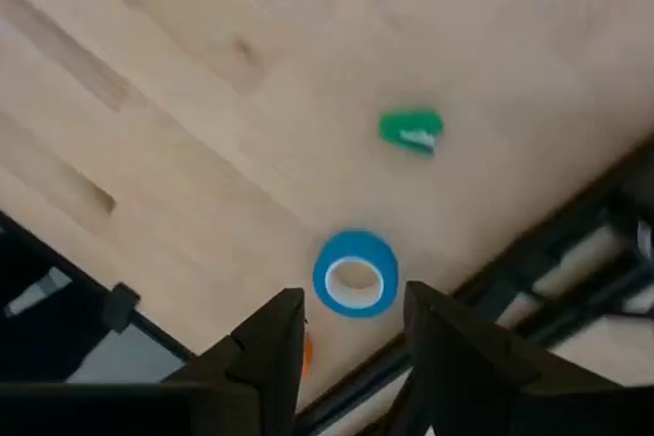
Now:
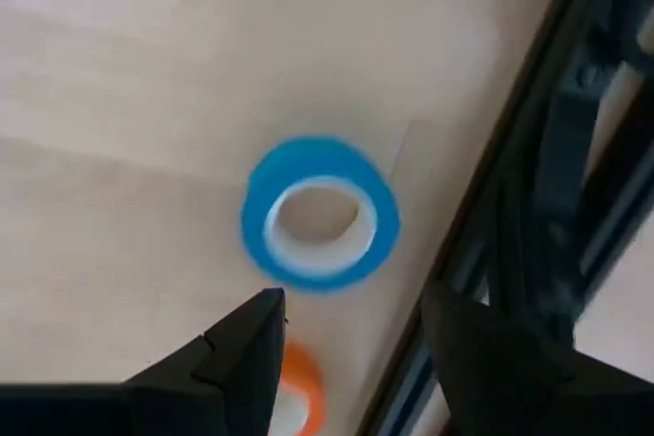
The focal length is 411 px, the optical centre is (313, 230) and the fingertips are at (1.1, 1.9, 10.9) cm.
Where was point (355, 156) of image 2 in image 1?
[389, 253]
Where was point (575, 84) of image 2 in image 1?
[501, 288]
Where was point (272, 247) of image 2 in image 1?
[328, 282]
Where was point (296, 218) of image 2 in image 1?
[343, 270]
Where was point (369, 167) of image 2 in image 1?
[394, 262]
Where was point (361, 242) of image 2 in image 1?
[371, 298]
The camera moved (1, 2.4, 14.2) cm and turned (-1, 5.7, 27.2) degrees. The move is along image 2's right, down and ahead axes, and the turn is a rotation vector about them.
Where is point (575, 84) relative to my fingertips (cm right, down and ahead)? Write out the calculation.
Same point in image 1: (501, 288)
Lens distortion: small
With the camera's turn undone = (501, 288) rotated by (1, -5.7, -27.2) degrees = (459, 200)
Shift in x = 459 − 575 = -116 px
Pixels from centre = 459 − 313 = 146 px
Depth = (focal length × move right − pixels from centre × move ahead) ÷ shift = (411 × 1 − 146 × 14.2) ÷ (-116) = (411 − 2073.2) ÷ (-116) = -1662.2 ÷ (-116) = 14.3 cm
Right of the camera = (x − centre x) × depth ÷ focal length = (575 − 313) × 14.3 ÷ 411 = 9.1 cm
Down from the camera = (y − centre y) × depth ÷ focal length = (84 − 230) × 14.3 ÷ 411 = -5.1 cm
From the fingertips = (right, down, depth) − fingertips = (9.1, -5.1, 14.3) − (1.1, 1.9, 10.9) = (8.0, -7.0, 3.4) cm
Between the fingers? no
